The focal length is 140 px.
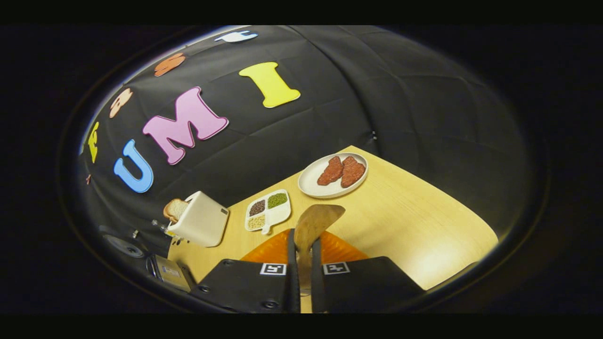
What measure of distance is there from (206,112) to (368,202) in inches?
23.88

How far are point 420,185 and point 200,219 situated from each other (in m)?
0.581

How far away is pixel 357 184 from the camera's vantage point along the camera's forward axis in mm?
289

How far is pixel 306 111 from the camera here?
49.0 centimetres

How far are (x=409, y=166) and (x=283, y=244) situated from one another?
82.3 centimetres

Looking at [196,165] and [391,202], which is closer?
[391,202]

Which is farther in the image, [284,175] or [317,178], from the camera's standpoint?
[284,175]

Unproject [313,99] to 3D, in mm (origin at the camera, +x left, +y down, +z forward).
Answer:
(-47, -359, 465)

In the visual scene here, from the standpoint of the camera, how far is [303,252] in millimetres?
107

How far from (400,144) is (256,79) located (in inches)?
29.34

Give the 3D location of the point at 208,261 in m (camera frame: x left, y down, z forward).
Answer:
(0.311, 0.307, 0.308)

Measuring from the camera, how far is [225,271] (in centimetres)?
5.5

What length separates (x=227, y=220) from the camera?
0.454 metres

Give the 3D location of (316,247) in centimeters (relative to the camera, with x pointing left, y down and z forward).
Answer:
(-1.2, 6.1, 10.1)

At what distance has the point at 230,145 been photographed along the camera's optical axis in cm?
48.4

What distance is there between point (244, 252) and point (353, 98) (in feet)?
2.474

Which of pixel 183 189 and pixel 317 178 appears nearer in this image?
pixel 317 178

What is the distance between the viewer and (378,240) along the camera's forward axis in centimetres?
18.2

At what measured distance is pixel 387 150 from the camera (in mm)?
656

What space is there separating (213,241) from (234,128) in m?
0.448

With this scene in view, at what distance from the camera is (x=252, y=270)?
0.063 m

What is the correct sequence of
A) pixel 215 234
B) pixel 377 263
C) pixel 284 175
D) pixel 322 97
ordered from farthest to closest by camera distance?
pixel 284 175, pixel 322 97, pixel 215 234, pixel 377 263

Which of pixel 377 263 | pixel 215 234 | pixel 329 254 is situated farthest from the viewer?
pixel 215 234
